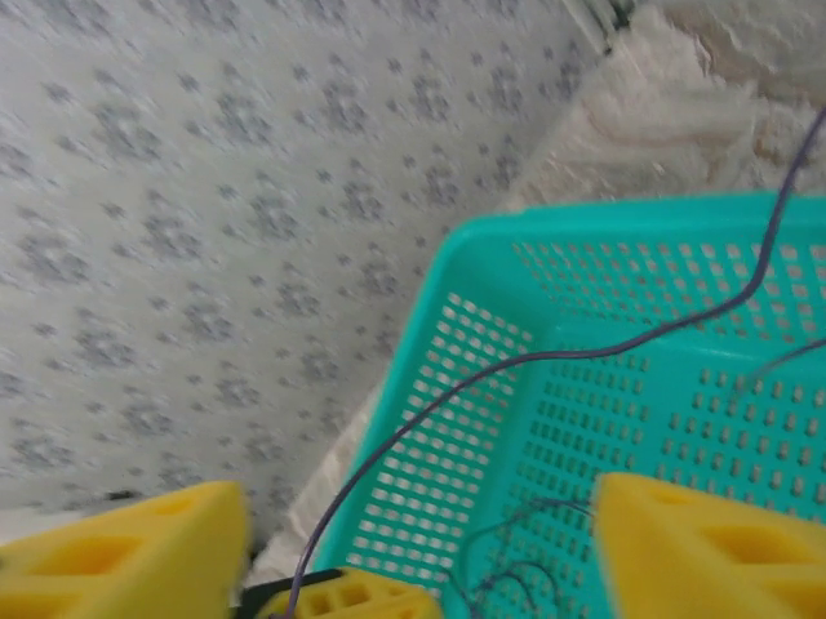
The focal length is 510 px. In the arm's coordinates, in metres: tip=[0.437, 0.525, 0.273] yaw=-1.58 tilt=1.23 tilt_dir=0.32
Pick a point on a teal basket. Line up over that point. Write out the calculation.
Teal basket: pixel (581, 276)
Going straight down, the gripper lands at: (770, 614)
Error right in the image ≈ -0.018 m
Error up in the image ≈ 0.177 m
Image right, in the arm's axes = (cos(yaw), sin(yaw)) = (cos(-1.58), sin(-1.58)) = (-0.009, -1.000)
Image up, in the arm's axes = (-sin(yaw), cos(yaw)) = (1.000, -0.009)
Move = error right · image right + error up · image up = -0.018 · (-0.009, -1.000) + 0.177 · (1.000, -0.009) = (0.177, 0.016) m
Target = tip + move = (0.437, 0.525) + (0.177, 0.016) = (0.614, 0.541) m
Distance to move = √(0.177² + 0.016²) = 0.178 m
Lined up before the move (within 0.02 m)? 0.178 ≥ 0.02, so no
